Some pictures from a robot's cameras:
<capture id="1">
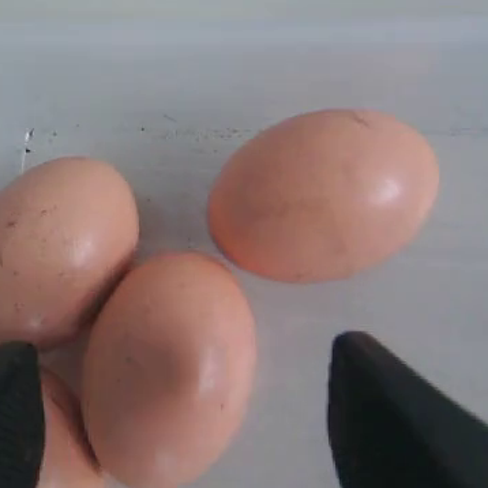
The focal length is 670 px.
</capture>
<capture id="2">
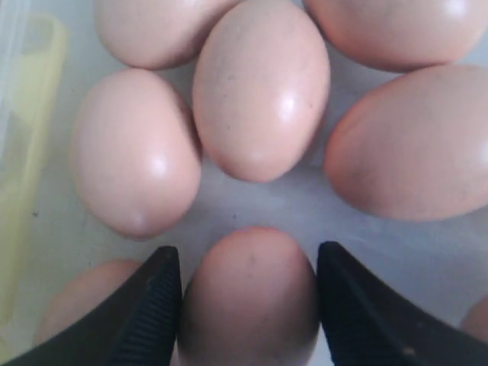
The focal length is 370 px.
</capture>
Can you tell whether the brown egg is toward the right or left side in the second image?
left

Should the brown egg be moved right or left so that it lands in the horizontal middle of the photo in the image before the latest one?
left

